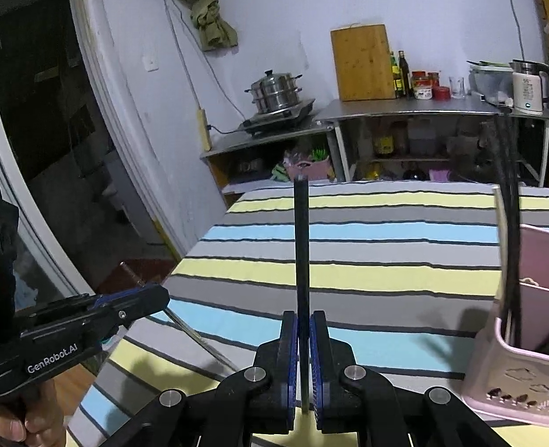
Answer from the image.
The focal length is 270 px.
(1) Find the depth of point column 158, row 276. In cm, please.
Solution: 181.4cm
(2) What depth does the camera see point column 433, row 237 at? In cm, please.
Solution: 35.7cm
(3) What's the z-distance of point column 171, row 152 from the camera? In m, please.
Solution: 1.279m
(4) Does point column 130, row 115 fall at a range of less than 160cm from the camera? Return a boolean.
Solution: True
